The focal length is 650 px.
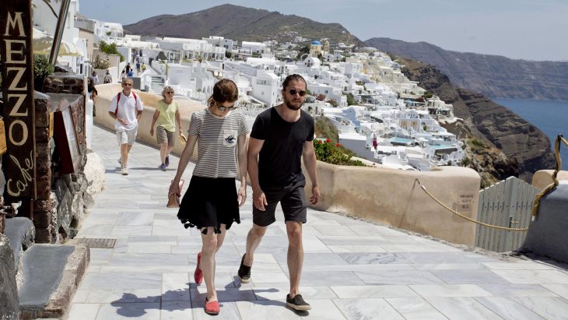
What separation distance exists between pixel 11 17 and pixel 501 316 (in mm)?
3911

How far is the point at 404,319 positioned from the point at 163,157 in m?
7.20

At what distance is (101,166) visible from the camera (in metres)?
8.80

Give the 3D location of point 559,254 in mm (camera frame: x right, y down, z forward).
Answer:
(2694, 927, 6324)

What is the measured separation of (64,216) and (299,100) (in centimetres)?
255

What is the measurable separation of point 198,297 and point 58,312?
3.39ft

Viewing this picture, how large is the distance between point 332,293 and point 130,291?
4.89 ft

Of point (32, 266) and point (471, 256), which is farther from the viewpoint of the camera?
point (471, 256)

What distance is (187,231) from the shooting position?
6.80m

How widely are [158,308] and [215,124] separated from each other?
4.21 ft

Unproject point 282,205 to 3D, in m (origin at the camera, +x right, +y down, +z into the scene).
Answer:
(-0.01, 0.32, 4.57)

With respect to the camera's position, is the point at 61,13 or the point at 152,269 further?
the point at 61,13

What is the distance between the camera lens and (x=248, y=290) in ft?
15.9

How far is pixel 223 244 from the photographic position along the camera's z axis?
6293 millimetres

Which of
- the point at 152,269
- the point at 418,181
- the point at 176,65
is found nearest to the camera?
the point at 152,269

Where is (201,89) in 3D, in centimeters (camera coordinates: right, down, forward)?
(-1022, -873, 7981)

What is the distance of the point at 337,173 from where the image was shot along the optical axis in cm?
833

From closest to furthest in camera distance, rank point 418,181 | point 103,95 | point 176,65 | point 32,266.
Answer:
point 32,266 < point 418,181 < point 103,95 < point 176,65

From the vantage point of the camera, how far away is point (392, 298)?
484cm

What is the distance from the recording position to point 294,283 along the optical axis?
174 inches

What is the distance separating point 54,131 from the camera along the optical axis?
5.31 metres

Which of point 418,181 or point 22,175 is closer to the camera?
point 22,175

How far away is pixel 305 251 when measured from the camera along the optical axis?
20.5 ft
